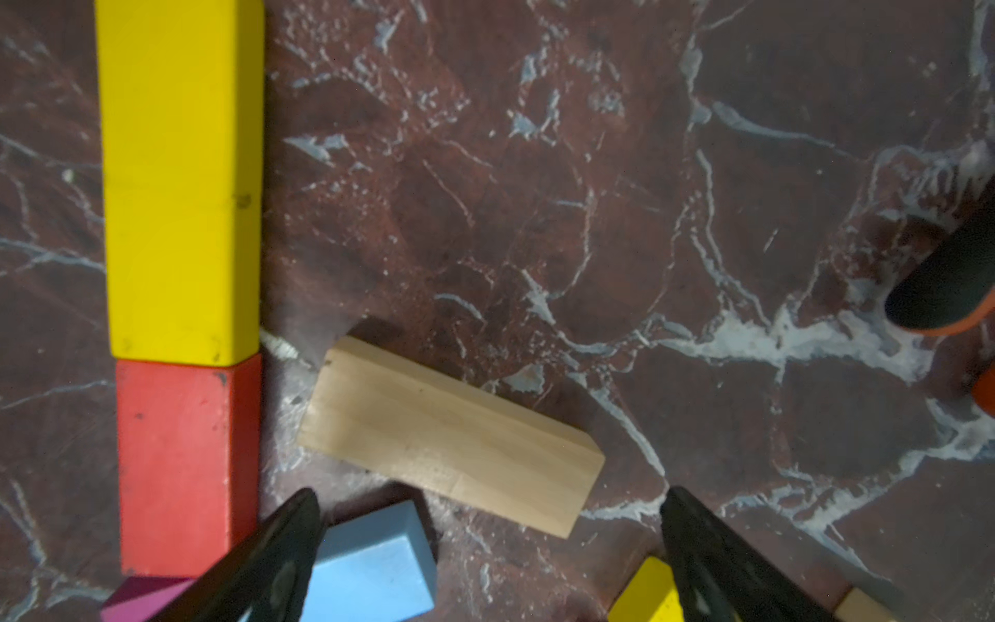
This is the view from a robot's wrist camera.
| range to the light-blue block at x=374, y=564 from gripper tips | 5 centimetres. |
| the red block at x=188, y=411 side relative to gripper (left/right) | Left. |
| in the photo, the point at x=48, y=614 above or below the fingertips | Below. |
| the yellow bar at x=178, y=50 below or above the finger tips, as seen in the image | Above. |
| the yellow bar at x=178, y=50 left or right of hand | Left. |
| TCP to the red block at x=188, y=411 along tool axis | 1 centimetre. |
